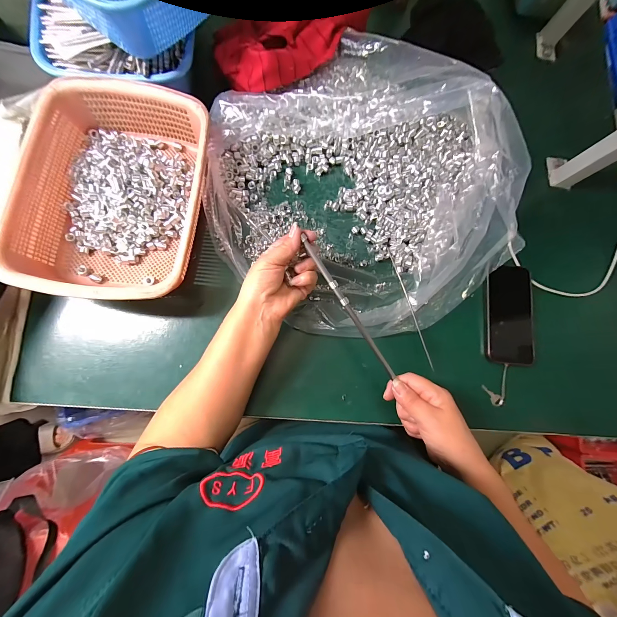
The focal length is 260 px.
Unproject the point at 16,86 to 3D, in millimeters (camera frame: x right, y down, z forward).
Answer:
(-466, -355, 422)

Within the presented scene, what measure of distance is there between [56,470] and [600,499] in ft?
5.07

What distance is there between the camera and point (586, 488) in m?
0.83

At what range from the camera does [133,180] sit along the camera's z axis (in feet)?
1.24

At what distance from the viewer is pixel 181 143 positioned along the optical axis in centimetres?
41.6

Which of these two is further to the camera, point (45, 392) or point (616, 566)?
point (616, 566)

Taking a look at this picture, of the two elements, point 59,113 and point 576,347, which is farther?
point 576,347

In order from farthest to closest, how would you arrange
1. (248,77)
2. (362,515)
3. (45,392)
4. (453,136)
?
1. (453,136)
2. (248,77)
3. (45,392)
4. (362,515)

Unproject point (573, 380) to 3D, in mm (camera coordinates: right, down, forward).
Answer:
(474, 129, 472)

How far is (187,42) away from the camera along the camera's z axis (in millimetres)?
382

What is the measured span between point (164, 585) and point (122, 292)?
27.4cm

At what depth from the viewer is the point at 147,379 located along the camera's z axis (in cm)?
36.6

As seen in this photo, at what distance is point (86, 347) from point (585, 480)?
138.5cm

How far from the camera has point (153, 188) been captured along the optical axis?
38.3cm

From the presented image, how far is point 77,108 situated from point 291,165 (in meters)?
0.30

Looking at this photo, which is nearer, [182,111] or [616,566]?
[182,111]

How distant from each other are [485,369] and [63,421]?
119.1 centimetres

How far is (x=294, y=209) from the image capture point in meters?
0.43

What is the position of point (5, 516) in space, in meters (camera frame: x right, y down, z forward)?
(-0.593, 0.406, 0.517)

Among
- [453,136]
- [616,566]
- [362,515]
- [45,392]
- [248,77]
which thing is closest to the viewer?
[362,515]

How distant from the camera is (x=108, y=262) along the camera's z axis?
0.38m

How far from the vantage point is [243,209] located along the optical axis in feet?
1.37

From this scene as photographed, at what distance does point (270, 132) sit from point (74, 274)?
13.97 inches
